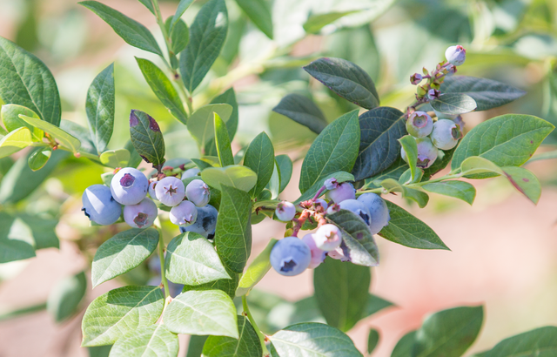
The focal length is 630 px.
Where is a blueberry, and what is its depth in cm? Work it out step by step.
Position in the image: (291, 256)
Edge pixels: (270, 259), (311, 253)
Size in the image = √((311 − 270)² + (259 − 253)²) = 41 px
Actual size ≈ 1.4 cm
Distance from the camera = focal length × actual size ÷ size in the image = 630 × 1.4 ÷ 41 = 21.5 cm
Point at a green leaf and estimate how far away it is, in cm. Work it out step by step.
Position in the image: (503, 140)
Edge pixels: (454, 152), (553, 127)
Size in the image = √((553 − 454)² + (152 − 127)²) = 102 px
Actual size ≈ 3.9 cm
Distance from the camera = focal length × actual size ÷ size in the image = 630 × 3.9 ÷ 102 = 24.1 cm
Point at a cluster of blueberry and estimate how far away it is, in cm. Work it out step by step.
Position in the image: (146, 207)
Edge pixels: (83, 195), (216, 209)
Size in the image = √((216 − 83)² + (209 − 195)²) = 134 px
Actual size ≈ 5.0 cm
Distance from the camera = focal length × actual size ÷ size in the image = 630 × 5.0 ÷ 134 = 23.5 cm
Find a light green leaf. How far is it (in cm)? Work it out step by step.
Position in the image: (101, 108)
Edge pixels: (99, 153), (106, 67)
Size in the image = √((106 − 99)² + (153 − 67)²) = 86 px
Actual size ≈ 3.7 cm
Distance from the camera = focal length × actual size ÷ size in the image = 630 × 3.7 ÷ 86 = 27.1 cm
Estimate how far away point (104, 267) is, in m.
0.23
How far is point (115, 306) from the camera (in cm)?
24.3
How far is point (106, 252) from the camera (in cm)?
24.0
